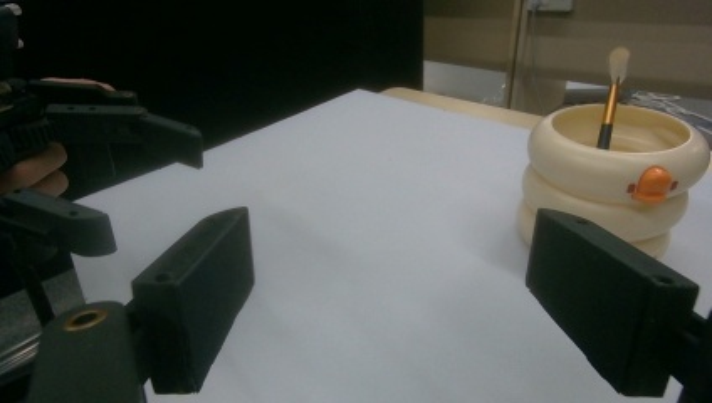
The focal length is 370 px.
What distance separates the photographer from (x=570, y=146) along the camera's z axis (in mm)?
234

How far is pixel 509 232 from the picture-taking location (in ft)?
1.044

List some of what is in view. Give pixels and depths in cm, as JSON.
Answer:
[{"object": "pot", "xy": [613, 175], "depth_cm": 21.7}, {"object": "orange knob", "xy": [654, 182], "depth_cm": 20.8}]

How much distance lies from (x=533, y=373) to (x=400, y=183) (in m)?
0.229

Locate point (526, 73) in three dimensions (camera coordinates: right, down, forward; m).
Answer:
(0.773, -0.579, 1.641)

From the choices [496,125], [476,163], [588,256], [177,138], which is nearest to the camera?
[588,256]

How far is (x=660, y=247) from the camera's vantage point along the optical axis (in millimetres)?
248

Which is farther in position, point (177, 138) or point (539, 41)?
point (539, 41)

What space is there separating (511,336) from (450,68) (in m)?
2.279

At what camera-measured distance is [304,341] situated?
251 millimetres

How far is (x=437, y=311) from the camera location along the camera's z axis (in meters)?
0.260

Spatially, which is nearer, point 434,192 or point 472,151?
point 434,192

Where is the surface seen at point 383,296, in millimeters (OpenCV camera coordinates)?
(21, 72, 276)

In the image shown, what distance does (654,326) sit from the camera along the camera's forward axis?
0.066 metres

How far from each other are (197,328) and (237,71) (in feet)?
3.387

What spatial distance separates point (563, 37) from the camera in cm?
147.1

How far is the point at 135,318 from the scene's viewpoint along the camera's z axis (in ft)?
0.215

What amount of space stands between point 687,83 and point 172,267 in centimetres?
178.0
